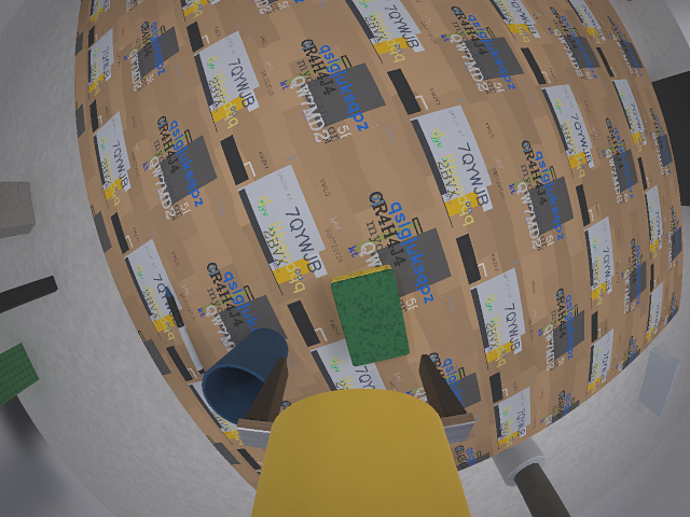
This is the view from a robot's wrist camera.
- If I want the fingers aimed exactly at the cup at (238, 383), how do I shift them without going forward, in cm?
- 11.3cm to the left / 9.9cm down
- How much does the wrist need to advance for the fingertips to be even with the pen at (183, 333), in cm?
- Roughly 12.4cm
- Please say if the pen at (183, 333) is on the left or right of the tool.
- Left
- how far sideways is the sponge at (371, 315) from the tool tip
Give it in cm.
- 2.0cm to the right
